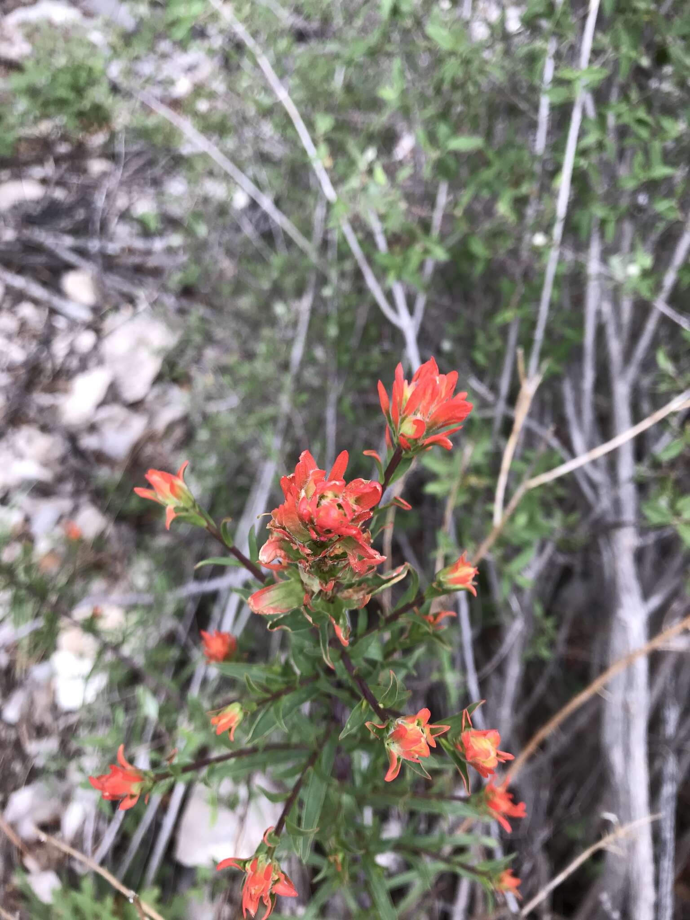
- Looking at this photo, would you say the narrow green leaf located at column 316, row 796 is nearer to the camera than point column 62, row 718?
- yep
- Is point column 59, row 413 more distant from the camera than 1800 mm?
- nope
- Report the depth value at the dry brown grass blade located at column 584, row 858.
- 0.490 m, roughly.
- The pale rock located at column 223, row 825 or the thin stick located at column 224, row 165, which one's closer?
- The pale rock is the nearer one.
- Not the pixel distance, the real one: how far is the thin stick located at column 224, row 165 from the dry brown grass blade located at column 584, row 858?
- Somewhere around 0.709 m.
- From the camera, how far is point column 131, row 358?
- About 1.128 m.
